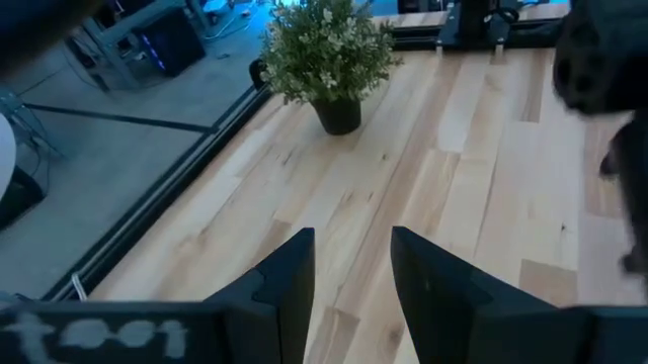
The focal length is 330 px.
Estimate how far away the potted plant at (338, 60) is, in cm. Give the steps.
True size ≈ 16.0 cm
Opposite edges: (274, 19), (377, 86)
Size in pixels = √((377 - 274)² + (86 - 19)²) = 123 px
Depth = focal length · true size / size in pixels = 330 · 16.0 / 123 = 42.9 cm
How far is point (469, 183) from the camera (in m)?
0.413
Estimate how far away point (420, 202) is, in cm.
41.1
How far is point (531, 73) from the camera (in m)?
0.537
